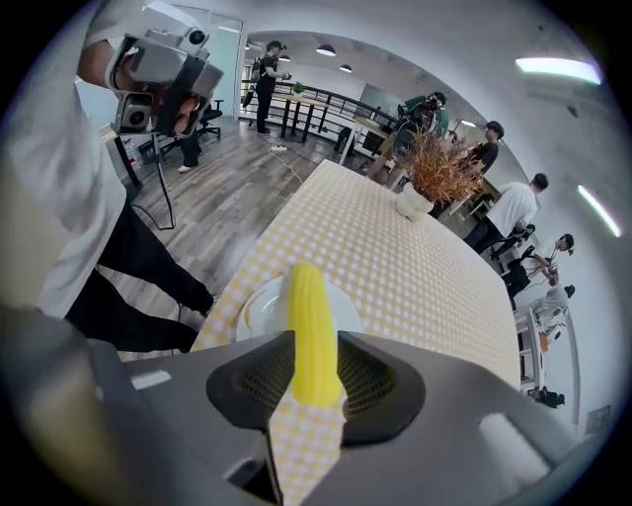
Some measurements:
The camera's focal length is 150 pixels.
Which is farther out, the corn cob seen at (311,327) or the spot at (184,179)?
spot at (184,179)
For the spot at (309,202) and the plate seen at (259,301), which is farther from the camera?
spot at (309,202)
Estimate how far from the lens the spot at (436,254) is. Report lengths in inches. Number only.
14.2
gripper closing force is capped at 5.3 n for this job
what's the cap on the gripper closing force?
the gripper closing force is capped at 5.3 n.
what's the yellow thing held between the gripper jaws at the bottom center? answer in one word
corn
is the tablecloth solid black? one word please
no
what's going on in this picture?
a gripper is holding a yellow corn cob over a checkered table with a white plate and a vase of dried plants, while several people stand around the room.
